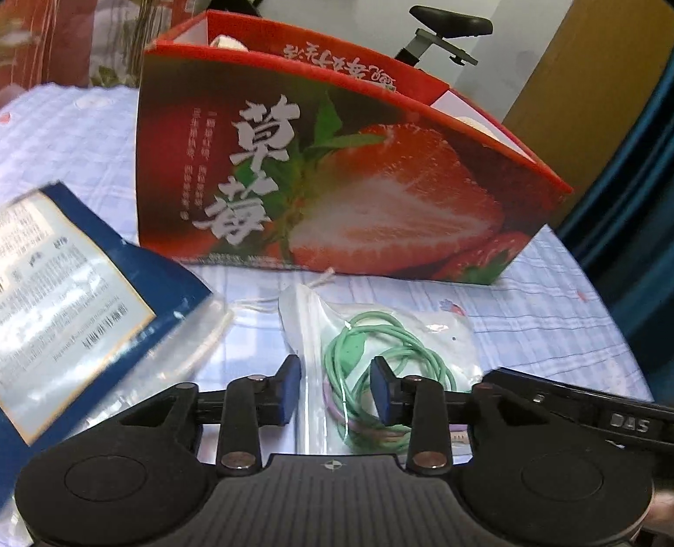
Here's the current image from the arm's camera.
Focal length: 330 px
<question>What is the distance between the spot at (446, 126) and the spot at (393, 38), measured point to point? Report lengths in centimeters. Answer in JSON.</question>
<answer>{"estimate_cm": 115}</answer>
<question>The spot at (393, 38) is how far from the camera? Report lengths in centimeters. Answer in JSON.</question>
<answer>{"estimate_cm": 97}</answer>
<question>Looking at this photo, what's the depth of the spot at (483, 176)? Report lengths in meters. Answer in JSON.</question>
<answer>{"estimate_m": 0.18}</answer>
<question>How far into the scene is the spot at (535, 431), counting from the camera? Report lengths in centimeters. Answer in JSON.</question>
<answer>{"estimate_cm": 6}</answer>
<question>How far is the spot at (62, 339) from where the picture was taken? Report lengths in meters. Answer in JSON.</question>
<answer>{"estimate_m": 0.10}</answer>
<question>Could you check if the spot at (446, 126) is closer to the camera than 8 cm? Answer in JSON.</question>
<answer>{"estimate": false}</answer>
